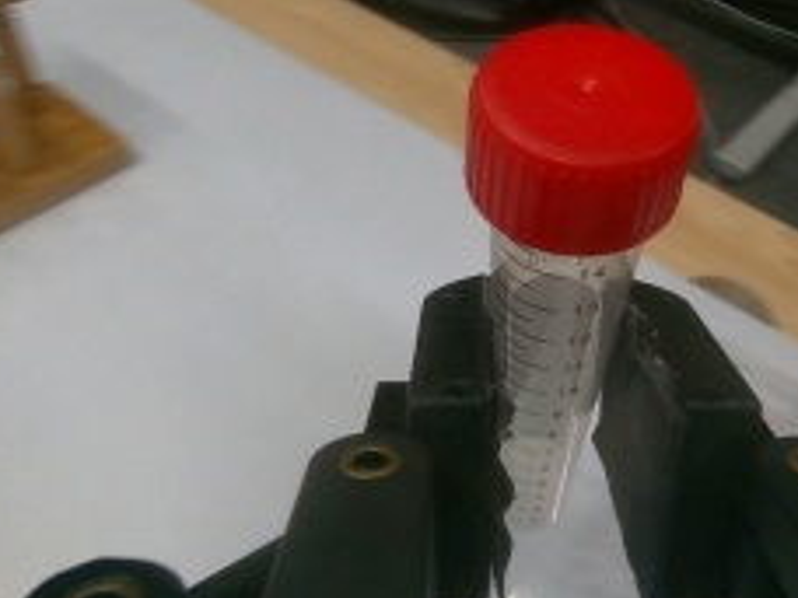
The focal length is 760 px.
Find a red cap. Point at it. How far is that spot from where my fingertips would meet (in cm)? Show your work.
Where the fingertips would meet: at (534, 362), depth ≈ 11.2 cm
Red cap: at (582, 138), depth ≈ 5.5 cm
Ahead = object depth - fingertip depth = 5.5 - 11.2 = -5.7 cm
Right of the fingertips ≈ -0.1 cm
Down from the fingertips ≈ -2.0 cm
Straight-line distance = sqrt(ahead^2 + right^2 + down^2) = sqrt((-5.7)^2 + (-0.1)^2 + (-2.0)^2) = 6.0 cm
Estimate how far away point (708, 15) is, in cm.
180.8
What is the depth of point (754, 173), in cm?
141.6
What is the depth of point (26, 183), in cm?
33.6
